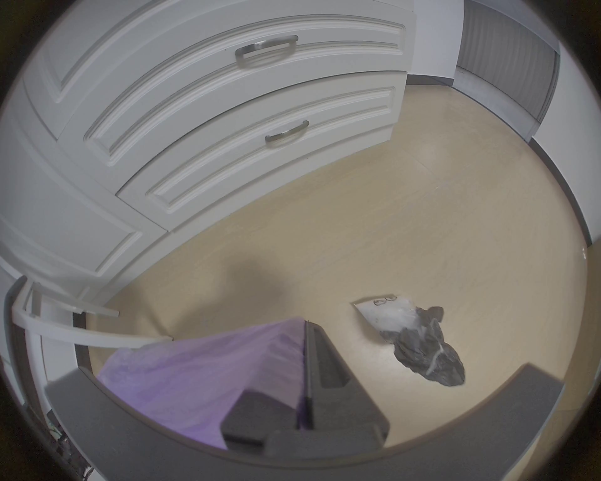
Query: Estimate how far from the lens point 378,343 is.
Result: 275 mm
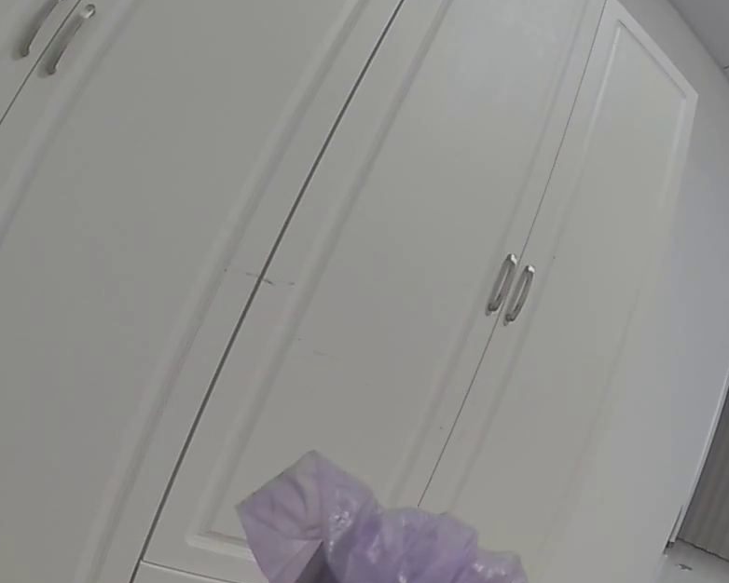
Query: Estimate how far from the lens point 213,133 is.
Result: 614 mm
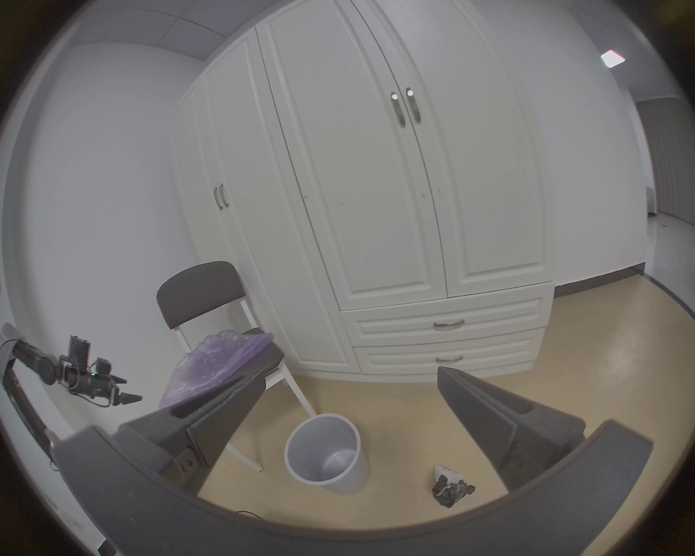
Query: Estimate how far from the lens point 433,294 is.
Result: 592 mm
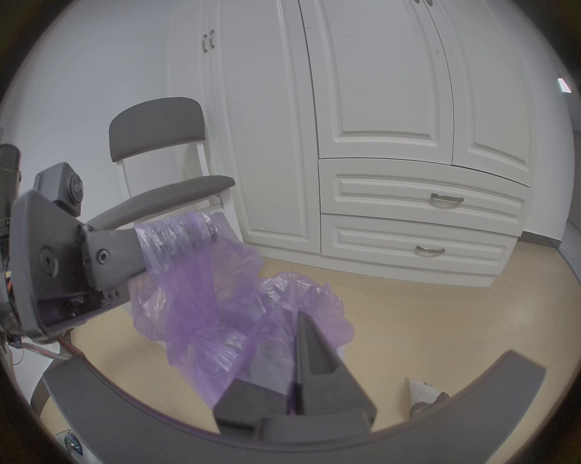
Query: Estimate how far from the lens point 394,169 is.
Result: 372 mm
